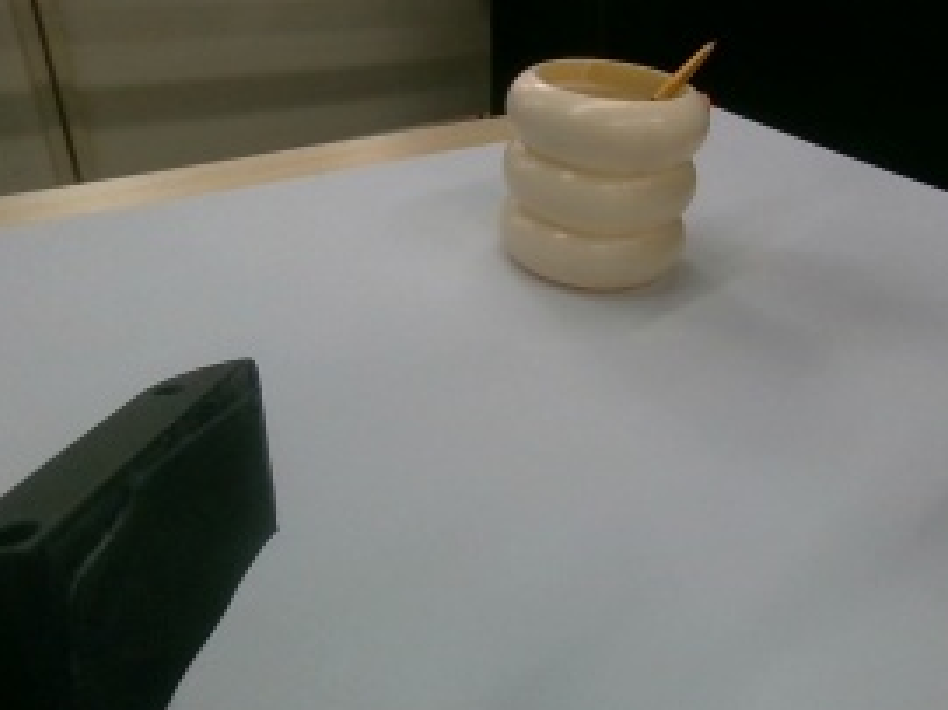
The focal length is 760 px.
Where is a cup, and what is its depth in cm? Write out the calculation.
Pixel: (599, 148)
Edges: (504, 169), (692, 180)
Size in the image = sqrt((692 - 504)^2 + (180 - 169)^2) = 188 px
Real size: about 9.6 cm
Depth = focal length * real size / size in the image = 760 * 9.6 / 188 = 38.8 cm
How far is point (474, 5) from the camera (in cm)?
182.9
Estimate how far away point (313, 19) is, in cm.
158.4
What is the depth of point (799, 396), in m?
0.337
